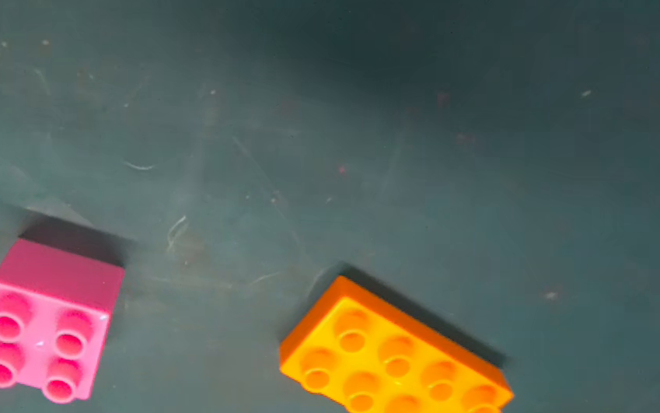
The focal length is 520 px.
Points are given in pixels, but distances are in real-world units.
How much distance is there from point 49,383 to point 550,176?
0.142 m

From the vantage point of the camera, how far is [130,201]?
0.134m

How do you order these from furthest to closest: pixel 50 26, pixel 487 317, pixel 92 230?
1. pixel 487 317
2. pixel 92 230
3. pixel 50 26

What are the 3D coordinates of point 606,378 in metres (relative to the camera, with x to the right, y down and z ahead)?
(0.083, 0.050, 0.192)

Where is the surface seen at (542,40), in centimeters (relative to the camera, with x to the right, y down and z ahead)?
(4.6, -3.6, 13.6)

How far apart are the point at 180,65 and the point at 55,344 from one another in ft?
0.242

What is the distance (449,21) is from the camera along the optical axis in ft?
0.426

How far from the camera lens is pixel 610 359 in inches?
7.41

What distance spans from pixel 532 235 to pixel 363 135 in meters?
0.056

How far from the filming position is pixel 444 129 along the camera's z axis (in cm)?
14.2

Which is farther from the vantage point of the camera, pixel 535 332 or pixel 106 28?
pixel 535 332

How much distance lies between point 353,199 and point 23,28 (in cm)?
9.3

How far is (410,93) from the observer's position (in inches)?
5.34

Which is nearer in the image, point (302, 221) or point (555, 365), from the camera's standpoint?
point (302, 221)

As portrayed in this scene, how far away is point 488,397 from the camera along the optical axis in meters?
0.171

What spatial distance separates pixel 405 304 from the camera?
16.5cm

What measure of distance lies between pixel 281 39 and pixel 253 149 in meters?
0.027

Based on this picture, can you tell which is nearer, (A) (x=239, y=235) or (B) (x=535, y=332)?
(A) (x=239, y=235)

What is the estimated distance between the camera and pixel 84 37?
0.114m

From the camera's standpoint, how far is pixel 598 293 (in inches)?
6.88

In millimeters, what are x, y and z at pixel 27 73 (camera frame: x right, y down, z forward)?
(-74, -31, 114)

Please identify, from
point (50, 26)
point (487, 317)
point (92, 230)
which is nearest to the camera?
point (50, 26)

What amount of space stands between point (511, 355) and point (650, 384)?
4.7 cm
